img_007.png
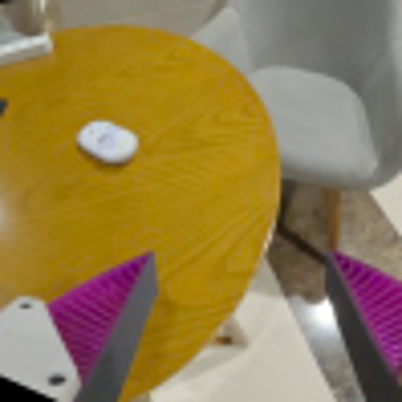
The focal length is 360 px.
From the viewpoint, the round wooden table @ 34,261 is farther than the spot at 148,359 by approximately 8.6 cm.
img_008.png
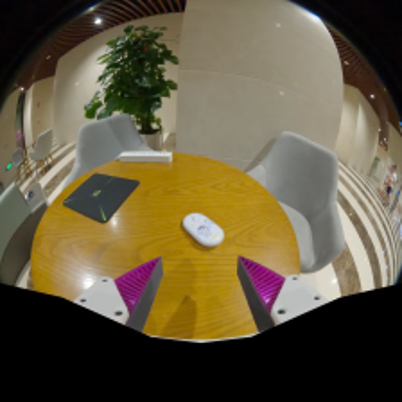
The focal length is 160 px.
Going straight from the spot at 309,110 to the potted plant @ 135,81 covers 150.4 cm.
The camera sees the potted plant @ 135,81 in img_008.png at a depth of 102.1 cm.
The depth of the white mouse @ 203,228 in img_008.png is 33.7 cm.
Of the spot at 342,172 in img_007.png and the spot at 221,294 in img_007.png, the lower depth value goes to the spot at 221,294 in img_007.png.
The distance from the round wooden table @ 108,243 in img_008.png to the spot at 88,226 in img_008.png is 9.2 cm.
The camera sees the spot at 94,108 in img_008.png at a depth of 120.4 cm.
